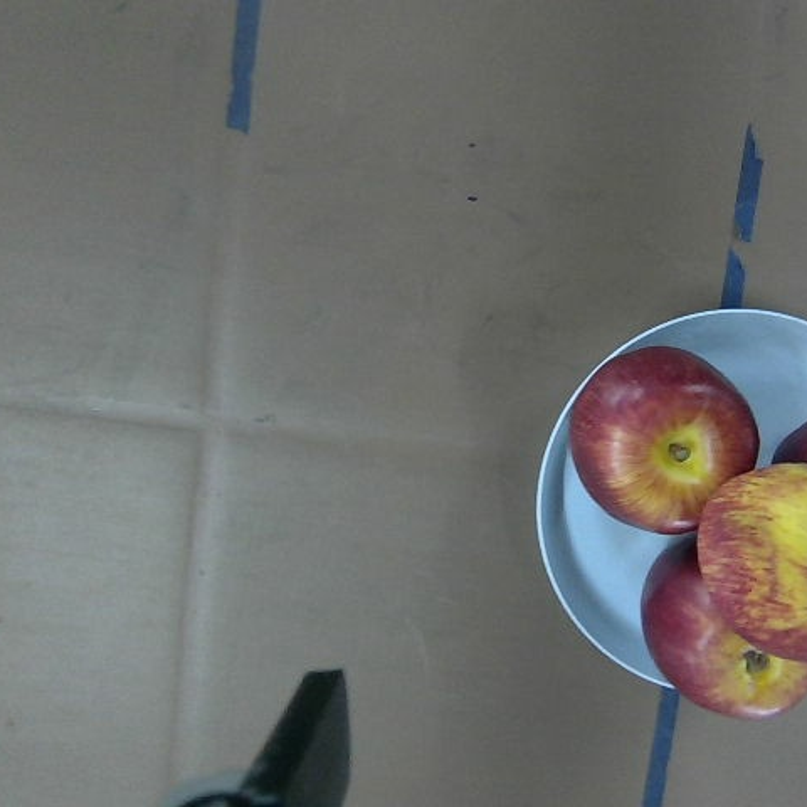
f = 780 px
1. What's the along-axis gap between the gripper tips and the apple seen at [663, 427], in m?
0.146 m
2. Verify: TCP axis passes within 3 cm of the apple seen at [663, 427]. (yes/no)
no
